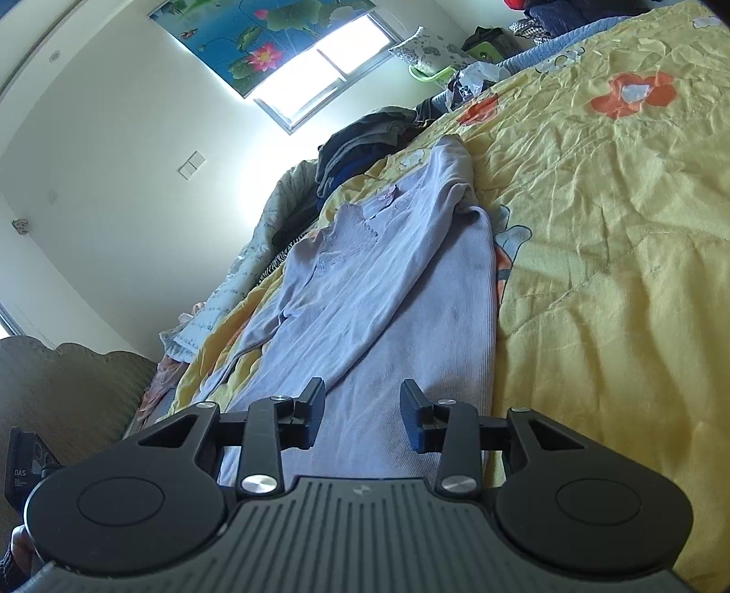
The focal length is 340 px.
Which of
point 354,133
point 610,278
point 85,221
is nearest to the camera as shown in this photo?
point 610,278

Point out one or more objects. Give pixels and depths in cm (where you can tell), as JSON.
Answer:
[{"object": "window", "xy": [319, 77]}, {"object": "quilt", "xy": [615, 273], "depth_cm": 12.0}]

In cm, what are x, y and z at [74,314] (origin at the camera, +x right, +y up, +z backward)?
(-185.6, -4.6, -162.8)

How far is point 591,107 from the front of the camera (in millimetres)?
219

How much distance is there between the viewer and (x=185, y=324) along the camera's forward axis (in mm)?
1156

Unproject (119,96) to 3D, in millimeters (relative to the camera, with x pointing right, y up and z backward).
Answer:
(-1622, 1417, -1514)

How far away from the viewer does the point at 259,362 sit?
390mm

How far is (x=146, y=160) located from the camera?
1719 mm

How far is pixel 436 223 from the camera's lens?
243 mm

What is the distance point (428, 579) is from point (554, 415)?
93 mm

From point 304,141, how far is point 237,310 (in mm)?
1676

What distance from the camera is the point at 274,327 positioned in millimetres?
442

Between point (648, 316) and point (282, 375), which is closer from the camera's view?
point (648, 316)

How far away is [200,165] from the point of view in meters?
1.84

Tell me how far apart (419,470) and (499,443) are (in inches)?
2.16

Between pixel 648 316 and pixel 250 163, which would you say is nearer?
pixel 648 316

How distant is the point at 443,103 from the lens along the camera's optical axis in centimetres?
94.4

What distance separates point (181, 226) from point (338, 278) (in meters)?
1.95
